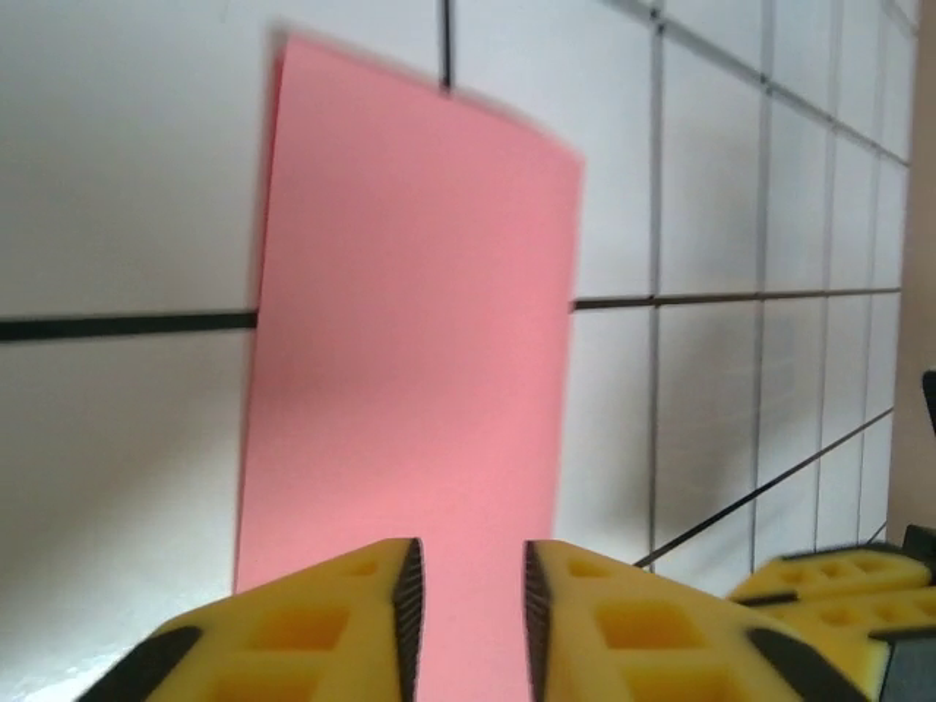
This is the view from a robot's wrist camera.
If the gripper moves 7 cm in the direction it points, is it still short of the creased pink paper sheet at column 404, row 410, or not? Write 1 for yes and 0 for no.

0

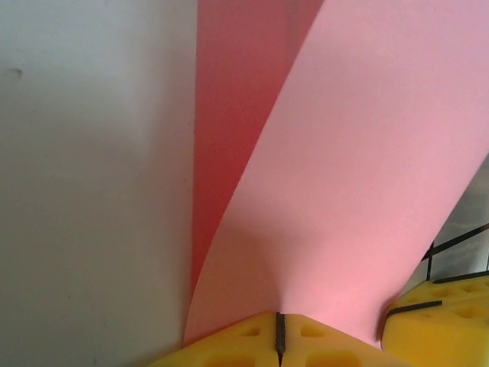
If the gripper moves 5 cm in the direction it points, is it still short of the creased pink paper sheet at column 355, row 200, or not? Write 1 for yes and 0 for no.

0

